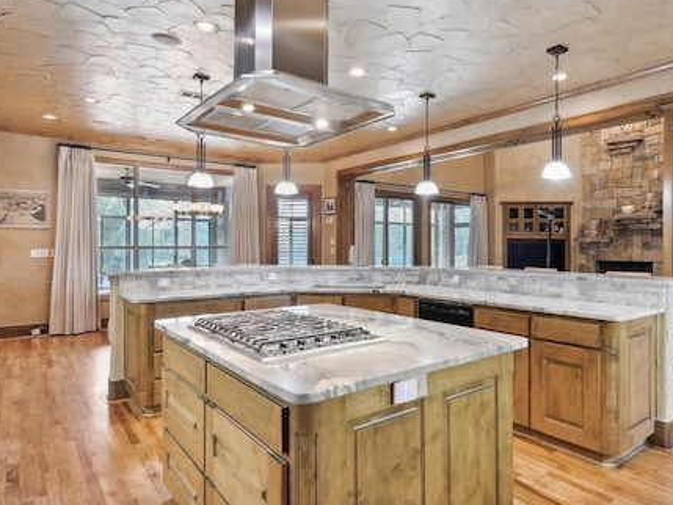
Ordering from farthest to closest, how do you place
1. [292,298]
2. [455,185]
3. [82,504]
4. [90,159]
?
[455,185], [90,159], [292,298], [82,504]

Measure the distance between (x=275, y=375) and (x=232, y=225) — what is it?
7005 mm

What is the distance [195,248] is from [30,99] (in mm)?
3372

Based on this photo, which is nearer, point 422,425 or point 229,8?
point 422,425

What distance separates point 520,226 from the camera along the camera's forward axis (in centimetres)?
892

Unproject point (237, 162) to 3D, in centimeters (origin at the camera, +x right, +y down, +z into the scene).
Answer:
(-165, -156, 829)

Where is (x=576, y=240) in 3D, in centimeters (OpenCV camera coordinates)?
(438, -21, 804)

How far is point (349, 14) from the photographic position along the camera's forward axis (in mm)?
3012

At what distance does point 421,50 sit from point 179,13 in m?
1.71

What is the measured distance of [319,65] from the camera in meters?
1.91

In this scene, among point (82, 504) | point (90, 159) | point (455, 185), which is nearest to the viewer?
point (82, 504)

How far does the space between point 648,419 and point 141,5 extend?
4.14 metres

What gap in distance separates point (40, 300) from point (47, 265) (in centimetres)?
48

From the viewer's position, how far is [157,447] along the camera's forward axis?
324 cm

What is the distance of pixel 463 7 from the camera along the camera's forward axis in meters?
2.81

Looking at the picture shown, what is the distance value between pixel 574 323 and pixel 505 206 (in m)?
6.87

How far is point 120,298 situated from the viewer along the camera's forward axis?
14.1 ft

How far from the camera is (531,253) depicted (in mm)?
8712

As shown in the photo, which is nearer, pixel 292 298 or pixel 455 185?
pixel 292 298

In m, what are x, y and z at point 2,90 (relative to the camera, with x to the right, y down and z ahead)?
(-3.28, -1.63, 5.07)

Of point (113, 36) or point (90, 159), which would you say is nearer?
point (113, 36)

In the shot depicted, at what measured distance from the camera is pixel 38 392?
443 cm

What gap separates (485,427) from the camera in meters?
1.79
